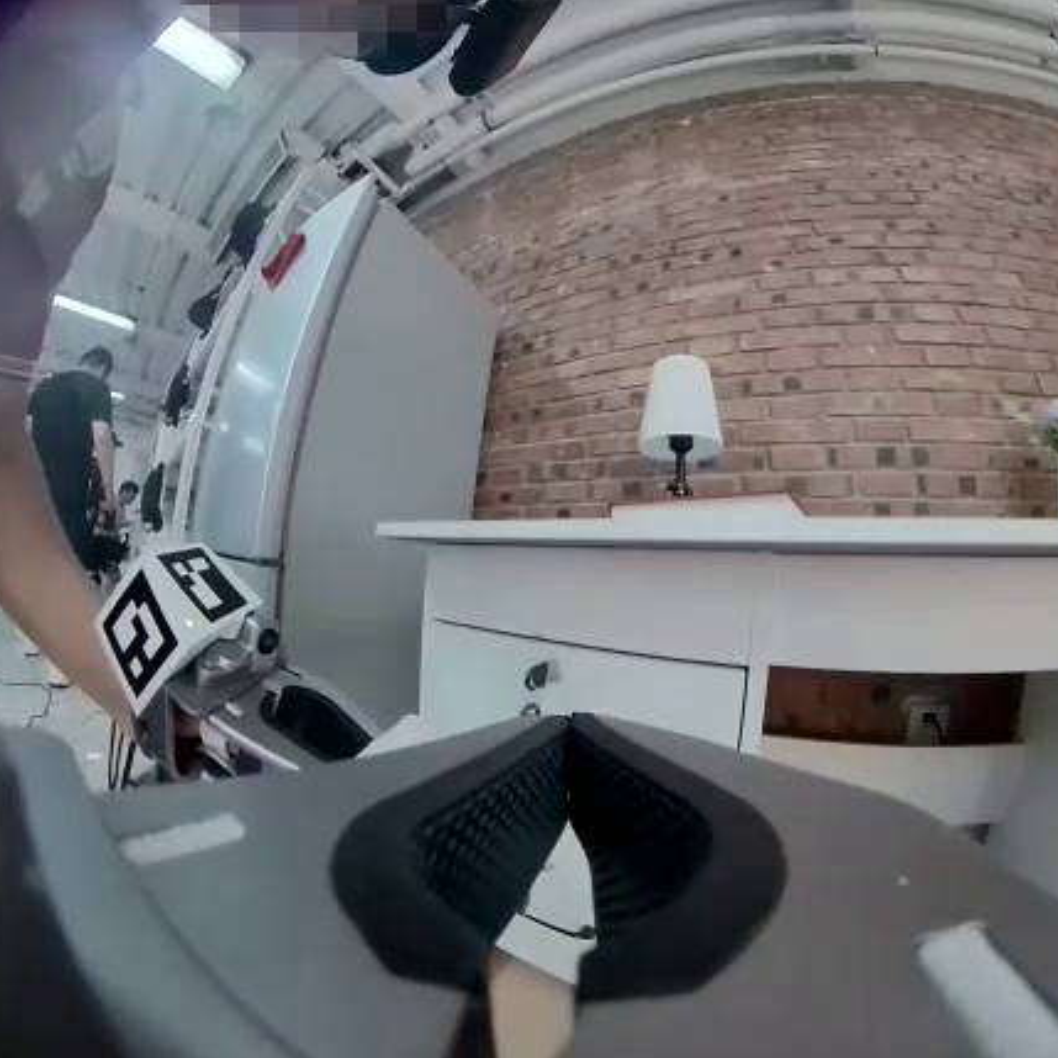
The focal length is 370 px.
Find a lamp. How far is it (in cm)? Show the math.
Position in the image: (679, 427)
Endpoints: (639, 426), (721, 426)
Apparent size = 721 − 639 = 82 px
Real size ≈ 14.6 cm
Depth = focal length × real size ÷ apparent size = 370 × 14.6 ÷ 82 = 65.9 cm
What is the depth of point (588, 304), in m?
0.980
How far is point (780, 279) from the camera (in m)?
0.738
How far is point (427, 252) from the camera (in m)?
0.756
